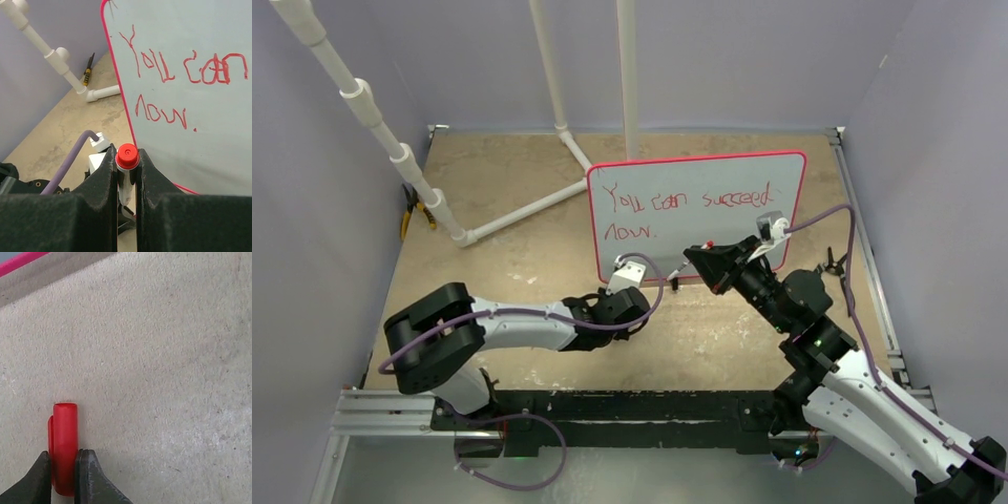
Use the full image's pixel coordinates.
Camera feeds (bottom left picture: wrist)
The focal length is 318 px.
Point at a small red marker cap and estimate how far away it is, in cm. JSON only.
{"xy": [63, 438], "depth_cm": 14.1}
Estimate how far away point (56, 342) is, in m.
0.145
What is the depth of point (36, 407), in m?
0.149
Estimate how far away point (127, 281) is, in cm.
14.2
